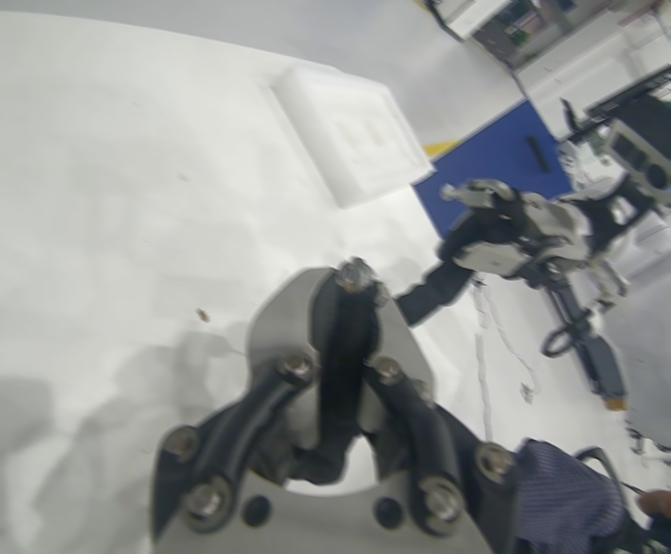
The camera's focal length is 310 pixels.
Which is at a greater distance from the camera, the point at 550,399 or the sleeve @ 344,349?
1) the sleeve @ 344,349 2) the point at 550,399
2)
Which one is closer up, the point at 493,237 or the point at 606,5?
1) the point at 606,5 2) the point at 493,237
2)
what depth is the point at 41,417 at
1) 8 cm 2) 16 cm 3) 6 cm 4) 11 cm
2)
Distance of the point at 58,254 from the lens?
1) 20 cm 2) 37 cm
1)
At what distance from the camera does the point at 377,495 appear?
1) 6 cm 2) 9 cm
1)
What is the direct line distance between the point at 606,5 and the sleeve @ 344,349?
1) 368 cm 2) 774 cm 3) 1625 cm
2)
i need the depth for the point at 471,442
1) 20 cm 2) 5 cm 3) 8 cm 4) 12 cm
3)
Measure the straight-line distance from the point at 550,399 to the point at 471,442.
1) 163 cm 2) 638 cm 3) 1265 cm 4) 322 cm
4)
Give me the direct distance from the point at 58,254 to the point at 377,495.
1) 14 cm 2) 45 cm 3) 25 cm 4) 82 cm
3)
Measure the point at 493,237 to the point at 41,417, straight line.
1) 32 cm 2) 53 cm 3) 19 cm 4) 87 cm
1)
